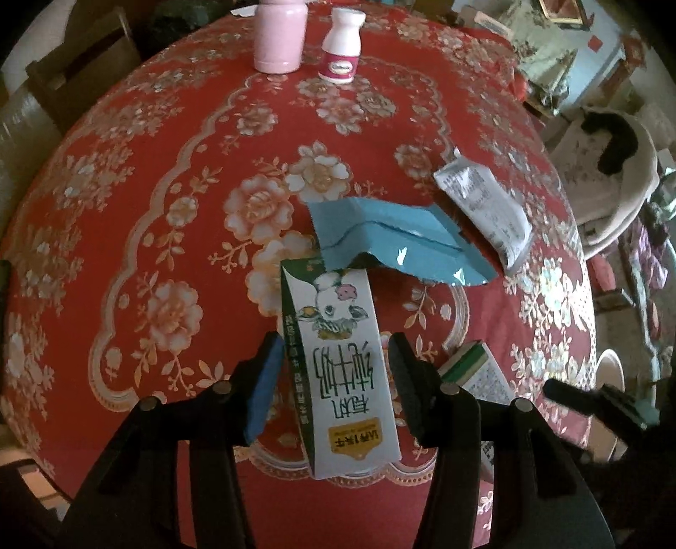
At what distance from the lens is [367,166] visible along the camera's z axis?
0.745 feet

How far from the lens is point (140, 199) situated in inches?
6.93

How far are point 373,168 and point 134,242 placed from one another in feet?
0.71

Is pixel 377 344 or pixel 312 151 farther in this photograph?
pixel 312 151

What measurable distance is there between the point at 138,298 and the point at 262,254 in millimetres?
101

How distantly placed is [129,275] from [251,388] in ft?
0.50

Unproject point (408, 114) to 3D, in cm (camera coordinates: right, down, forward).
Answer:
(9.0, -20.3, 27.9)

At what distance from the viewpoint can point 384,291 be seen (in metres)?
0.18

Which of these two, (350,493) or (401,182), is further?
(401,182)

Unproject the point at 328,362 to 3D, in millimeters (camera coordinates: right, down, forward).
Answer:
(-4, 43, 123)

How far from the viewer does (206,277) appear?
0.17 meters

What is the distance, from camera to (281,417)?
0.14 m

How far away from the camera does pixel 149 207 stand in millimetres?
175

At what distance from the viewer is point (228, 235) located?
179mm

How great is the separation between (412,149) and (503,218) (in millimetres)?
119

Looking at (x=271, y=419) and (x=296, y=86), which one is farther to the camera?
(x=296, y=86)

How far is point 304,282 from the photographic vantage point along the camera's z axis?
137 millimetres

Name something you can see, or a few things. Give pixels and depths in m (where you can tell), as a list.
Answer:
- small white bottle [340,45]
- pink bottle [278,32]
- red floral tablecloth [168,190]: 0.184 m
- silver packet [487,207]: 0.204 m
- cow-printed milk carton [338,360]: 0.124 m
- blue wrapper [393,241]: 0.144 m
